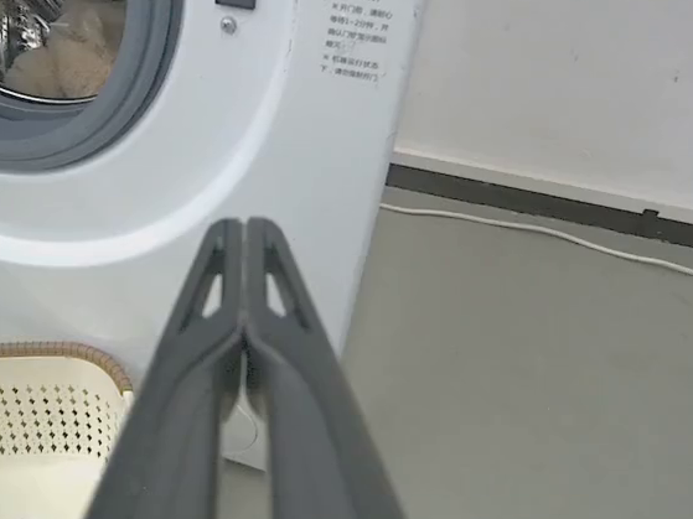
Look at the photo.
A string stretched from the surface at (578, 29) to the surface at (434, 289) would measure 38 centimeters.
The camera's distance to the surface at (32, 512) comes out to 54 centimeters.
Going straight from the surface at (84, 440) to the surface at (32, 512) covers 8 centimeters.
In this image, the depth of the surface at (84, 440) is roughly 57 centimeters.
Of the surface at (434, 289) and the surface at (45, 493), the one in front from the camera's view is the surface at (45, 493).
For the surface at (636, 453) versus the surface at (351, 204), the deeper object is the surface at (636, 453).
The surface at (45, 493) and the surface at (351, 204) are 43 centimeters apart.
